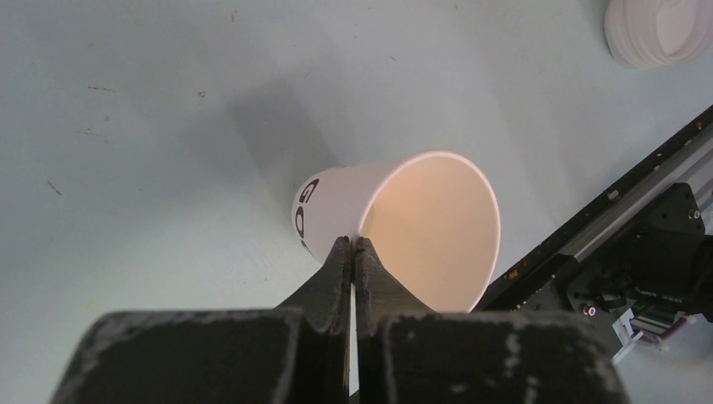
* **depth of the surface at 247,136:** 0.25 m
* **straight-line distance the surface at 592,21 to the surface at 143,265:** 0.45 m
* **the surface at 564,87 depth (from camera):** 0.34 m
* **measured depth of the surface at 264,240:** 0.26 m
* **point-to-point distance the surface at 409,295–the surface at 488,61:** 0.29 m
